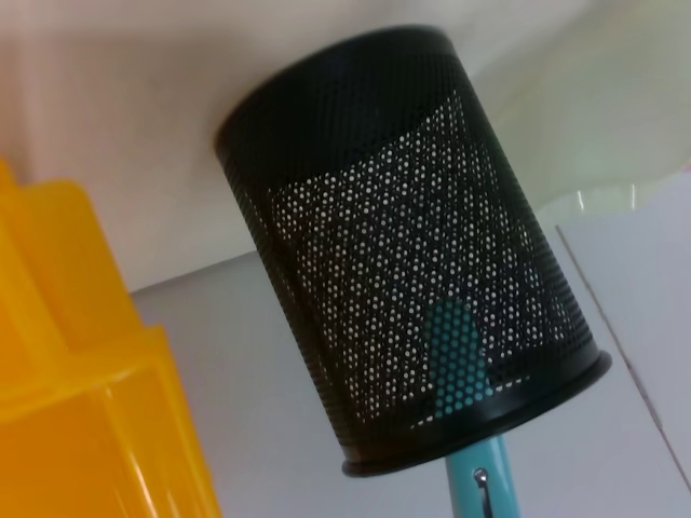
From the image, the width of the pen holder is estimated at 75mm.
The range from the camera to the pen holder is 162mm.
